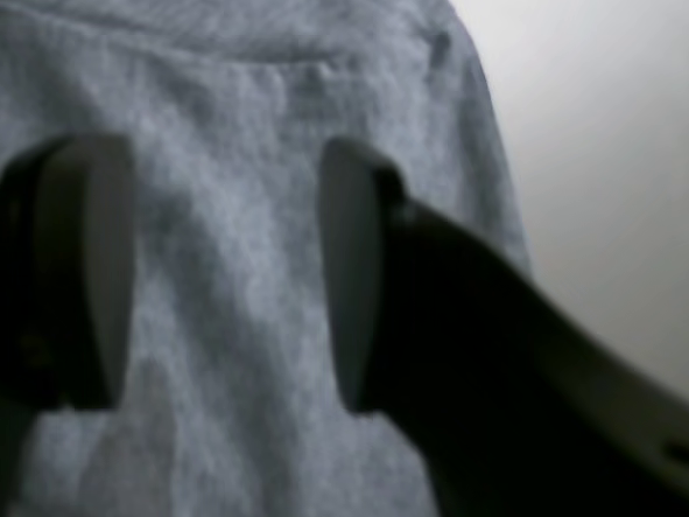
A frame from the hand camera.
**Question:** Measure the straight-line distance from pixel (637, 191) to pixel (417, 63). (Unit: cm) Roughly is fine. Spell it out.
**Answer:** ten centimetres

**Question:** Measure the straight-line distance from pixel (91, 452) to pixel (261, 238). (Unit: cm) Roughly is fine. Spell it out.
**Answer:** seven centimetres

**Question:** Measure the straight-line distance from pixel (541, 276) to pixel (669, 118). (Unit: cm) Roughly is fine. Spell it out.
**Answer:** nine centimetres

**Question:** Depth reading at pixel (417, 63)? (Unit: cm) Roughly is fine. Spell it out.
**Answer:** twenty-one centimetres

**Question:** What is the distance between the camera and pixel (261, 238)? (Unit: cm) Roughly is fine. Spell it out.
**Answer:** eighteen centimetres

